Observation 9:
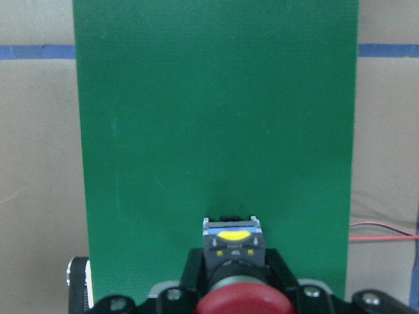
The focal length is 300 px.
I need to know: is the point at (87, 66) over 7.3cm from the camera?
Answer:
yep
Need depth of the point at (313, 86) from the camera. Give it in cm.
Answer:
16
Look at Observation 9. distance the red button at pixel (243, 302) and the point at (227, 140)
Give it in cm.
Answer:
8
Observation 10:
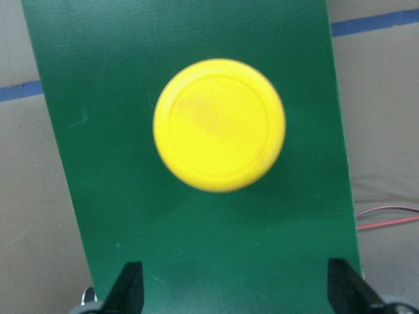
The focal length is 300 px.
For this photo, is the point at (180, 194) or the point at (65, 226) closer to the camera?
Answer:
point at (180, 194)
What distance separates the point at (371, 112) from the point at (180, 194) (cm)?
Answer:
16
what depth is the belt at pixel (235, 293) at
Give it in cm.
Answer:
17
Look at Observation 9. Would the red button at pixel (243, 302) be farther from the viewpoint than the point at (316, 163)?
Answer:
nope
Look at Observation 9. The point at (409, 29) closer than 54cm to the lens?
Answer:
yep
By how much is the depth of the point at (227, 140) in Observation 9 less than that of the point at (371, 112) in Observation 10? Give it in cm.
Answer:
6
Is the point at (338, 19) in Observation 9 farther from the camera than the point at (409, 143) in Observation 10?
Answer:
nope
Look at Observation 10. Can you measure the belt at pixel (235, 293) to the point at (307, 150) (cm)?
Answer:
9
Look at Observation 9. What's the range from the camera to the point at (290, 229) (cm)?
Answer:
18
